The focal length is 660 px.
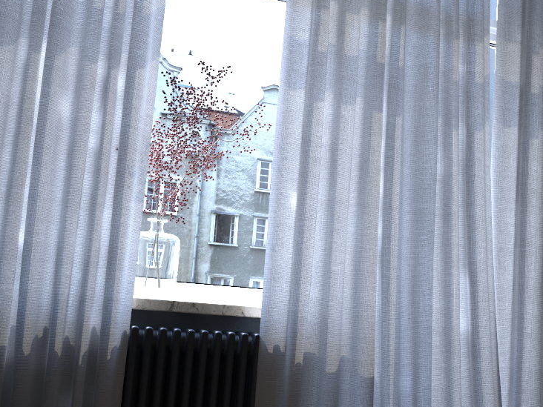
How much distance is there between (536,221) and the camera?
259 cm

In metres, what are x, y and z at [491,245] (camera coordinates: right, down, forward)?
(0.85, 0.16, 2.50)

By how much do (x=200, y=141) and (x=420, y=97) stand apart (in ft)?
2.90

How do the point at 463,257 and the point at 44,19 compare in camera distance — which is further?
the point at 463,257

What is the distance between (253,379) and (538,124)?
150cm

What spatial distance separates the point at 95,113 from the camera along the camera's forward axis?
2182mm

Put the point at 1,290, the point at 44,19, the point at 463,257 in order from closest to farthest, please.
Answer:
the point at 1,290, the point at 44,19, the point at 463,257

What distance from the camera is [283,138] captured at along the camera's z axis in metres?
2.34

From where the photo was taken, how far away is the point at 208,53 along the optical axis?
8.95 ft

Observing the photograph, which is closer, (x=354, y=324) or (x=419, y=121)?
(x=354, y=324)

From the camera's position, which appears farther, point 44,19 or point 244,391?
point 244,391

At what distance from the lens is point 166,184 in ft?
7.80

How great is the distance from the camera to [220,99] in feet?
8.91

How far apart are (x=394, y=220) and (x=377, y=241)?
0.32 feet

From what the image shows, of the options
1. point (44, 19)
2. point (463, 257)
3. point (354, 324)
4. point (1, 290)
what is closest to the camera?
point (1, 290)

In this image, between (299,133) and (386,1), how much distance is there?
24.5 inches

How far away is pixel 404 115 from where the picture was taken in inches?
98.0

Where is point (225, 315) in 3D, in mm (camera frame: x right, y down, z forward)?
(-164, 399, 2334)

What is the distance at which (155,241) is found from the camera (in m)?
2.32

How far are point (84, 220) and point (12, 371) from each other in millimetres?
510

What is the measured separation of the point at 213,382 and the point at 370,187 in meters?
0.88

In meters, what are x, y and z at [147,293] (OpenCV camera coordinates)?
(-0.43, 0.32, 2.30)

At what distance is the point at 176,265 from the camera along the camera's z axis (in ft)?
7.79
